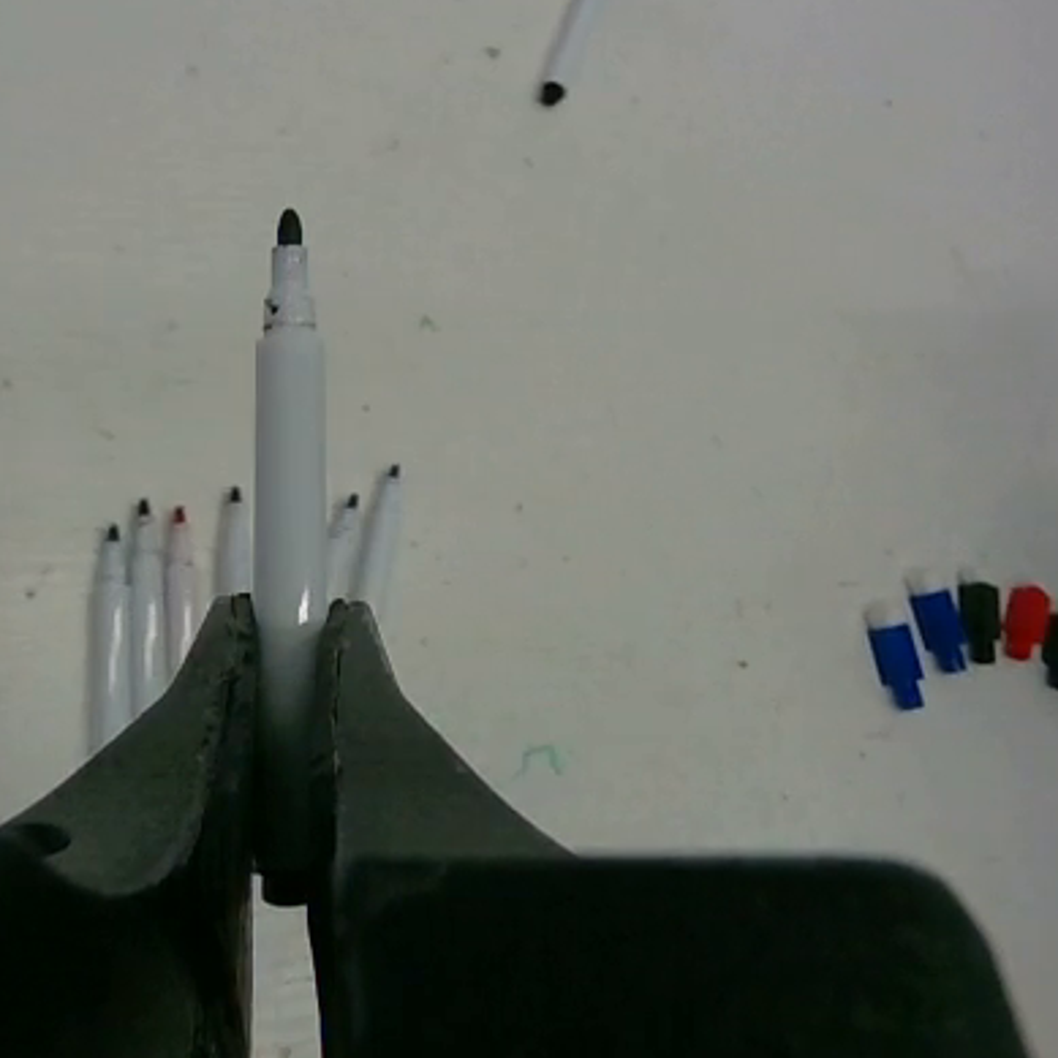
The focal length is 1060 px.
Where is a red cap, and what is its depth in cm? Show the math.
Position in the image: (1026, 605)
Edge pixels: (1026, 586), (1026, 659)
Apparent span = 659 - 586 = 73 px
Real span ≈ 3.2 cm
Distance from the camera = focal length × real span / apparent span = 1060 × 3.2 / 73 = 46.5 cm
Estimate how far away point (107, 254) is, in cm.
31.6
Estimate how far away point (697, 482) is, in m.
0.40
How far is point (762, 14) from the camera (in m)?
0.50
